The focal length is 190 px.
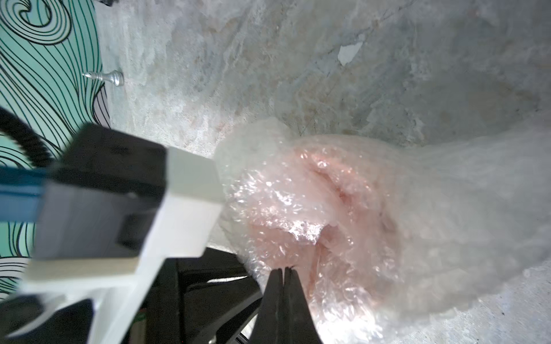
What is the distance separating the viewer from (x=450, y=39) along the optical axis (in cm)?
13.2

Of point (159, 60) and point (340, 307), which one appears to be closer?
point (340, 307)

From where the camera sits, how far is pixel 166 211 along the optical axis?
62mm

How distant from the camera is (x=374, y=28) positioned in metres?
0.153

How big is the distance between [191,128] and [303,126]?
0.606ft

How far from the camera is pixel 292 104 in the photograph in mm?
199

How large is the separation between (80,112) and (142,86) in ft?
0.924

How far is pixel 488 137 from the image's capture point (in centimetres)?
13.0

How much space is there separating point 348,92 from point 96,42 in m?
0.640

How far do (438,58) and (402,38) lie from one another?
2.9cm

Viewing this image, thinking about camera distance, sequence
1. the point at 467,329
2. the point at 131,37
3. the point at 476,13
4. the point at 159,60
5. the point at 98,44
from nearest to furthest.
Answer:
the point at 476,13, the point at 467,329, the point at 159,60, the point at 131,37, the point at 98,44

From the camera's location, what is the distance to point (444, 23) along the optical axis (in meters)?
0.132

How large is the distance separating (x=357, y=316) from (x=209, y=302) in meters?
0.084

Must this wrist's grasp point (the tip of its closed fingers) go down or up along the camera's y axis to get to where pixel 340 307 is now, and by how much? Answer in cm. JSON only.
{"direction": "down", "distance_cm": 2.4}

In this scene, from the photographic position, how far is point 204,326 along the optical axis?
0.326 feet

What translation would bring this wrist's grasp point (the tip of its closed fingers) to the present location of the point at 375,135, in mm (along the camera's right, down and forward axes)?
(81, -78, 70)

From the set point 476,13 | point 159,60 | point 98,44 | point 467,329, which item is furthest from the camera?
point 98,44

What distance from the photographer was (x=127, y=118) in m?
0.414

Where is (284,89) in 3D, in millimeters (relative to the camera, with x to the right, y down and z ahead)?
(5, -78, 201)

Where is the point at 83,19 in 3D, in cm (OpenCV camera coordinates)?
(-46.1, -32.9, 45.1)

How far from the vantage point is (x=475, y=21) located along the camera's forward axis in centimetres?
12.5

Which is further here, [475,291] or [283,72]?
[283,72]

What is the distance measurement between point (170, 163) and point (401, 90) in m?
0.166

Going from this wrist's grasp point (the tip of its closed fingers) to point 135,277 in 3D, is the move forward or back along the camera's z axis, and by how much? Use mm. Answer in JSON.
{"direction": "back", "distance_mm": 29}

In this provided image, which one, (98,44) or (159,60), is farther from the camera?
(98,44)

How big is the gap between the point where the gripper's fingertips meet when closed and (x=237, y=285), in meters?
0.043

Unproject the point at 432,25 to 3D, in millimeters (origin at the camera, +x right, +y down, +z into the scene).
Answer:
(106, -95, 135)
